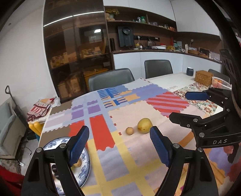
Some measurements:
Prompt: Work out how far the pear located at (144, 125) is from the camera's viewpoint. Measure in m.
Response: 0.265 meters

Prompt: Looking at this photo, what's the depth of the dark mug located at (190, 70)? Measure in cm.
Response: 73.5 centimeters

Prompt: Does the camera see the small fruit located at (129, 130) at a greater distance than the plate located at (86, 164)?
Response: yes

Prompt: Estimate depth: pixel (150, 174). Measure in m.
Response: 0.165 meters

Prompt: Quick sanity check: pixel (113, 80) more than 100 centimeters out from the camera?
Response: no

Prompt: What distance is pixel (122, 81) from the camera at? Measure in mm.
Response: 713 millimeters

